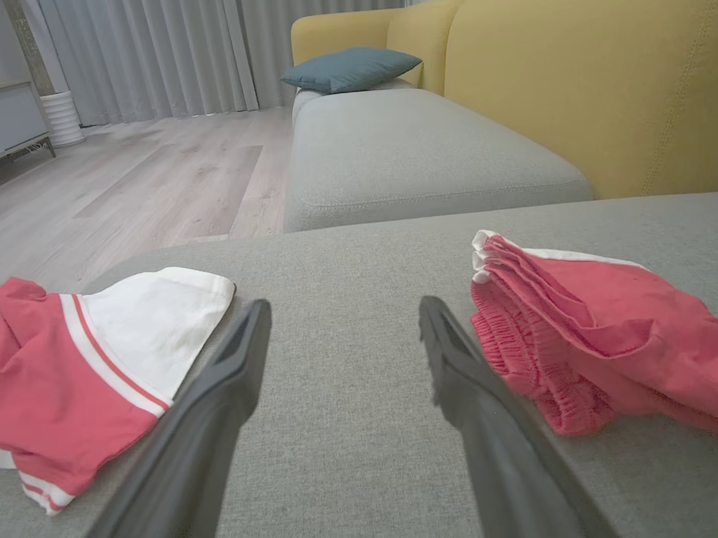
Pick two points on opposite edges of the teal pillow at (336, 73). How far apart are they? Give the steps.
Real size ≈ 54.7 cm
Edge pixels: (293, 85), (410, 55)
Size in the image = √((410 − 293)² + (85 − 55)²) = 121 px
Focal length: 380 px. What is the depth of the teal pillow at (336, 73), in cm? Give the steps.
Depth = focal length × real size / size in the image = 380 × 54.7 / 121 = 171.8 cm
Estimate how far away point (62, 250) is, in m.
1.342
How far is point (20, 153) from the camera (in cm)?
263.4
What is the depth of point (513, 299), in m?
0.235
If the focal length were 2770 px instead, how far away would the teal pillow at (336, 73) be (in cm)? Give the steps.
Depth = focal length × real size / size in the image = 2770 × 54.7 / 121 = 1252.2 cm
